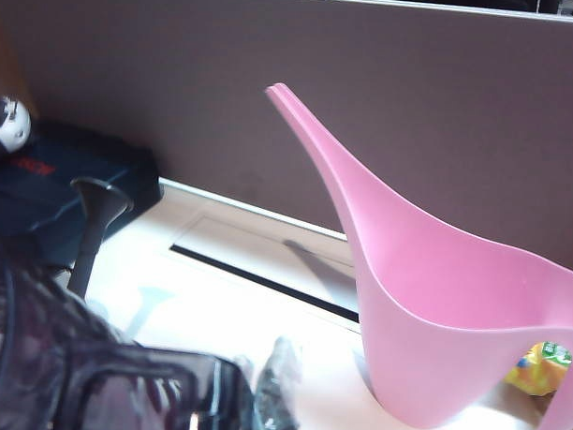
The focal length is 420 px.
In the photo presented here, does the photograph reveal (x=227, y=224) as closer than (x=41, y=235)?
No

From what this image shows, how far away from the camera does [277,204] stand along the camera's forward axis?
26.77 inches

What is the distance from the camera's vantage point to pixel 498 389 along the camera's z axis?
467 mm

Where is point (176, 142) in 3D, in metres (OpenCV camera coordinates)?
(-0.181, -0.119, 0.704)

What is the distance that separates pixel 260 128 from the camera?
1.980 feet

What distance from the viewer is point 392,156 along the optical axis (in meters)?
0.526

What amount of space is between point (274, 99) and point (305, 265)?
302 millimetres

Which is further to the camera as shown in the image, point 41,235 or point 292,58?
point 41,235

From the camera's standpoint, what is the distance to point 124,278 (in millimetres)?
606

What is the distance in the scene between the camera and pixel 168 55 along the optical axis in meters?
0.606

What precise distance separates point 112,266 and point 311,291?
0.292m

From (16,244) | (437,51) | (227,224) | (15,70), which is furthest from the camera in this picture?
(15,70)

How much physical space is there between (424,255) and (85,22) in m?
0.593

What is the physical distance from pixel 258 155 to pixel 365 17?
0.836 ft

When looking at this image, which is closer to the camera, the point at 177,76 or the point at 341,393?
the point at 341,393

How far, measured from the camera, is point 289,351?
19.96 inches

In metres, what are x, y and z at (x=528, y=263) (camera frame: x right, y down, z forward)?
(0.196, 0.039, 0.344)

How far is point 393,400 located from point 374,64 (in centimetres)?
35.1

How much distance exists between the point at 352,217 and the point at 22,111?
2.071 ft

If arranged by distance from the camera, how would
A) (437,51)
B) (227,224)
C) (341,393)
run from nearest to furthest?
(437,51)
(341,393)
(227,224)

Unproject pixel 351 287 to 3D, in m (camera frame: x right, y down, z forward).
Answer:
(0.090, 0.100, 0.587)

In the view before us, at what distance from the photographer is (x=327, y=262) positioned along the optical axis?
62.7 centimetres

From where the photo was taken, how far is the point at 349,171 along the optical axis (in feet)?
1.219
